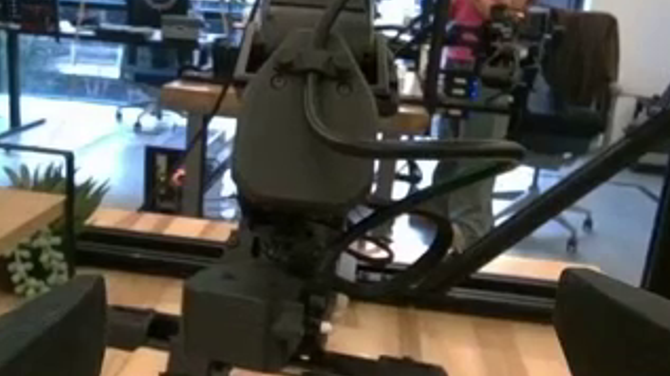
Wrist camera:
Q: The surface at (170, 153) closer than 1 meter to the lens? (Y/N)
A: N
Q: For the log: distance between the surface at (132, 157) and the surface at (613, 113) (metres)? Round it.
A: Roughly 2.5 meters
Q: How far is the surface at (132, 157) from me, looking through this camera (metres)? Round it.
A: Roughly 3.8 meters
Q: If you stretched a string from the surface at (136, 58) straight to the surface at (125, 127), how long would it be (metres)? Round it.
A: Roughly 0.5 meters
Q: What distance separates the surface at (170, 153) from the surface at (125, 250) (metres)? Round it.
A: Roughly 1.9 meters
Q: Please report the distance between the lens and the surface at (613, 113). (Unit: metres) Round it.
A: Roughly 3.5 meters
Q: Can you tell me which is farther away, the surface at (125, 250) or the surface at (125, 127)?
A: The surface at (125, 127)
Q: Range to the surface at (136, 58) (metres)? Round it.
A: Roughly 4.3 meters
